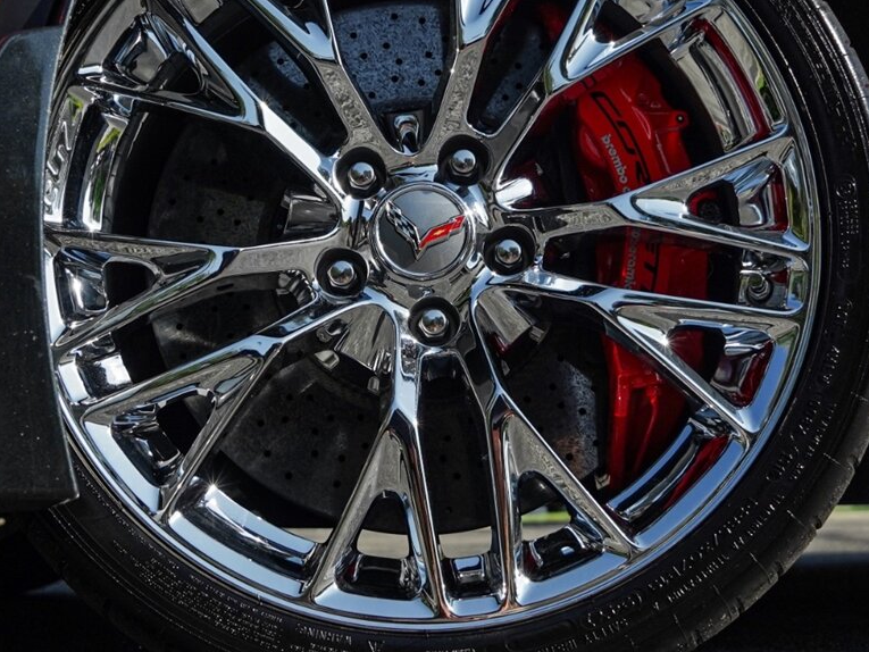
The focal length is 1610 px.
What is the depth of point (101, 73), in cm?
110.5
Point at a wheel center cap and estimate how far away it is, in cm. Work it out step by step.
Pixel: (422, 231)
Endpoints: (374, 232), (469, 227)
Apparent size = sqrt((469 - 374)**2 + (232 - 227)**2) = 95 px
Physical size ~ 6.5 cm
Depth = focal length * physical size / apparent size = 1610 * 6.5 / 95 = 110.2 cm
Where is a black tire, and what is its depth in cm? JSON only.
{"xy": [783, 459], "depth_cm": 107.8}
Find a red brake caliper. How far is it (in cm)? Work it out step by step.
Pixel: (635, 258)
Endpoints: (623, 58), (649, 464)
Apparent size = sqrt((649 - 623)**2 + (464 - 58)**2) = 407 px
Physical size ~ 29.7 cm
Depth = focal length * physical size / apparent size = 1610 * 29.7 / 407 = 117.5 cm
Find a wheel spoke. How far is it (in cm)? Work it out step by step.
Pixel: (675, 315)
Endpoints: (518, 277), (783, 367)
Apparent size = sqrt((783 - 518)**2 + (367 - 277)**2) = 280 px
Physical size ~ 19.3 cm
Depth = focal length * physical size / apparent size = 1610 * 19.3 / 280 = 111.0 cm
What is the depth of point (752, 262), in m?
1.13
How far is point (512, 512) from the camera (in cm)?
108.5
